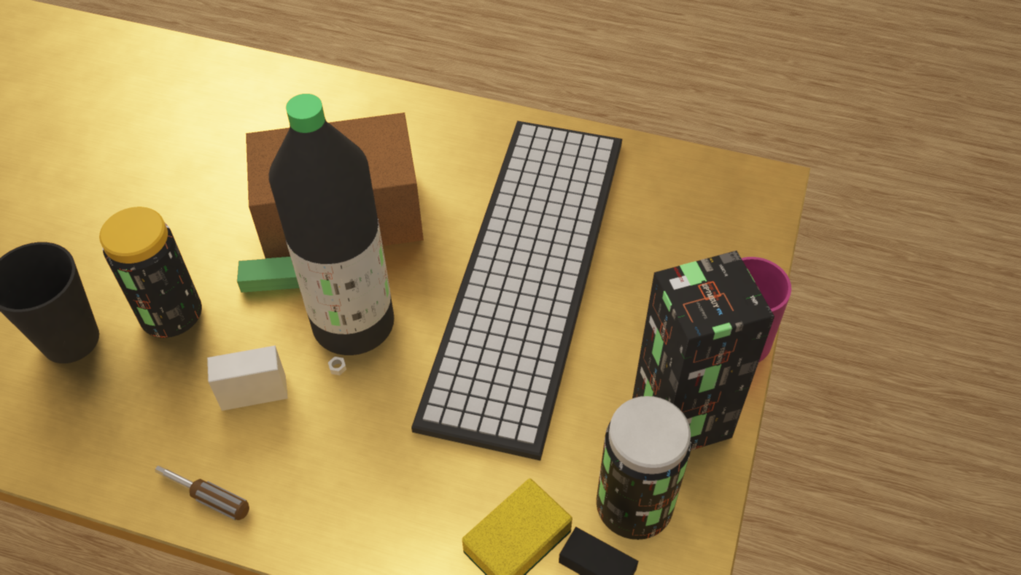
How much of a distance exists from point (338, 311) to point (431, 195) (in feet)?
0.804

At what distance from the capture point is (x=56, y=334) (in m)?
1.021

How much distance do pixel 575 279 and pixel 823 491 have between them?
935 millimetres

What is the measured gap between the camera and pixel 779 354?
199.0 centimetres

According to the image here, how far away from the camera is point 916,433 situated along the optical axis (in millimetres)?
1888

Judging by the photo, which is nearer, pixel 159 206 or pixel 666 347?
pixel 666 347

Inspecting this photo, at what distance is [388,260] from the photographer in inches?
45.18

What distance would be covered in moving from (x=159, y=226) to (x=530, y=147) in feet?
1.460

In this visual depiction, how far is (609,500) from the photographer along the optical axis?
91.2cm

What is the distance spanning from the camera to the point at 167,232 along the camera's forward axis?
1.004 meters

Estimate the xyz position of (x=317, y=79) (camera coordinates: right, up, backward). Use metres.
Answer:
(-0.246, 0.265, -1.321)

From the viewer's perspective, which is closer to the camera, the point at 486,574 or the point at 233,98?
the point at 486,574

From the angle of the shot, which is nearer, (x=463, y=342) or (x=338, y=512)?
(x=338, y=512)

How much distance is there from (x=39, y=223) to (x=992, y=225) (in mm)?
1845

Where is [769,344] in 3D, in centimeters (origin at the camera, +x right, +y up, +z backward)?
(26.3, -5.8, -104.8)

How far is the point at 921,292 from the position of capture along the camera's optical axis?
207.6 cm

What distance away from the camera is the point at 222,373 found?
3.268ft
